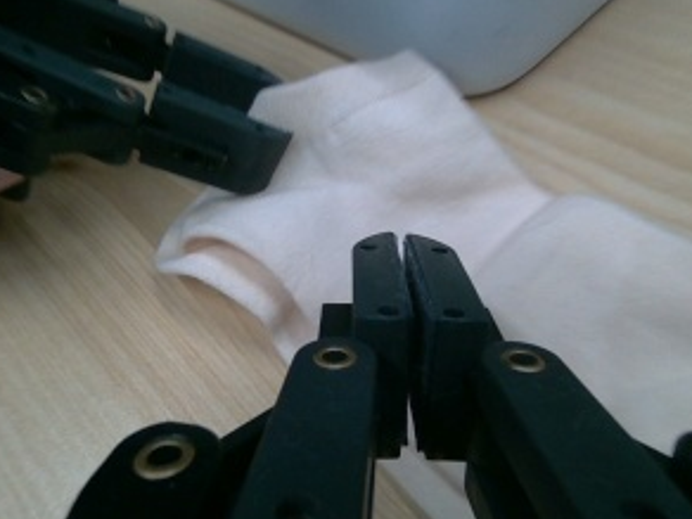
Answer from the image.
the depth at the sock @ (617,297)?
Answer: About 11.1 cm from the camera.
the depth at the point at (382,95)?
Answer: About 15.6 cm from the camera.
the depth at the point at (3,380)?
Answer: About 15.0 cm from the camera.
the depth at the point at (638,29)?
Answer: About 19.0 cm from the camera.
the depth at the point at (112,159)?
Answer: About 14.3 cm from the camera.
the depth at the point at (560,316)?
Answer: About 11.4 cm from the camera.
